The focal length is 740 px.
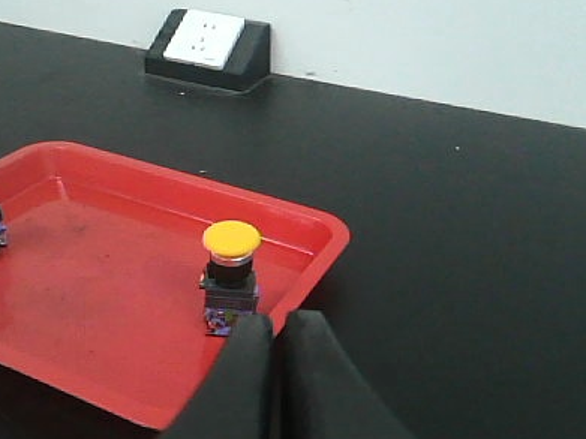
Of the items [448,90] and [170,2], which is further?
[170,2]

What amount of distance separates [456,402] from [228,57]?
593 millimetres

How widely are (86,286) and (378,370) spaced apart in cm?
22.6

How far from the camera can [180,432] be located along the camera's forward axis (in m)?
0.083

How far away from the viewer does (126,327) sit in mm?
522

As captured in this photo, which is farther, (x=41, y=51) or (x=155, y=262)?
(x=41, y=51)

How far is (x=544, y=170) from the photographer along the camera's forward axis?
78.8cm

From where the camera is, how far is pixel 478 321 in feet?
1.831

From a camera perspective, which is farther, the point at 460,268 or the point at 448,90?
the point at 448,90

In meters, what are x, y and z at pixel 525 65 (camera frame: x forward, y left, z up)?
(0.880, -0.275, 0.183)

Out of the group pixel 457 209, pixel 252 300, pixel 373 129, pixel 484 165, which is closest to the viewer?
pixel 252 300

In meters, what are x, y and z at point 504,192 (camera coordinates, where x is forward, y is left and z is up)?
(0.740, -0.209, 0.027)

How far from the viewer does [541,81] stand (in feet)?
2.894

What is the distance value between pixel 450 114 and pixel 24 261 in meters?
0.540

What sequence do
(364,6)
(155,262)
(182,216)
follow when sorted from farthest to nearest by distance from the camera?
(364,6), (182,216), (155,262)

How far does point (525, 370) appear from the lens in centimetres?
51.4

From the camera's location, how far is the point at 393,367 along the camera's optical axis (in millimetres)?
508

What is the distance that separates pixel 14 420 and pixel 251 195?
0.270m

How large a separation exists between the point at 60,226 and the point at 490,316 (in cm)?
35.8

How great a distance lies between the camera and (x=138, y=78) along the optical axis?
964 millimetres

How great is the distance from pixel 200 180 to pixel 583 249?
1.115 ft

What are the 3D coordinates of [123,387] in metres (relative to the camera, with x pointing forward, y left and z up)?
(0.473, 0.107, -0.106)

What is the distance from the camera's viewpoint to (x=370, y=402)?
0.291 feet
